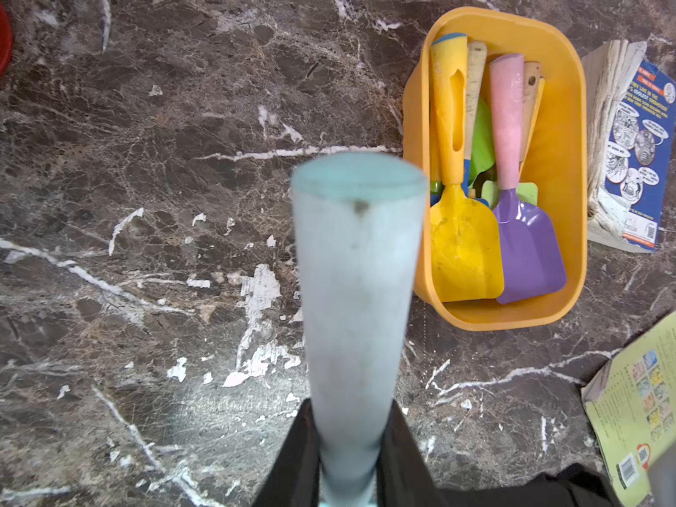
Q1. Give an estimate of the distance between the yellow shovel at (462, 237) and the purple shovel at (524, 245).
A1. The distance separating the yellow shovel at (462, 237) and the purple shovel at (524, 245) is roughly 67 mm.

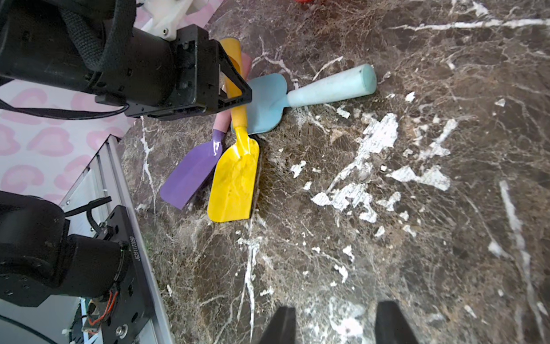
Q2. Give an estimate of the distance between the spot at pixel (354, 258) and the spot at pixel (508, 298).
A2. The distance separating the spot at pixel (354, 258) and the spot at pixel (508, 298) is roughly 103 mm.

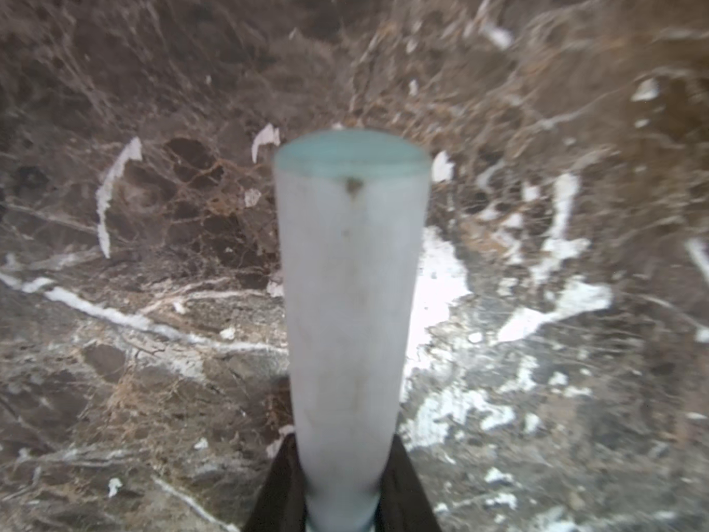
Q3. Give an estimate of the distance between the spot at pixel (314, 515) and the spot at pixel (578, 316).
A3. The distance separating the spot at pixel (314, 515) and the spot at pixel (578, 316) is roughly 123 mm.

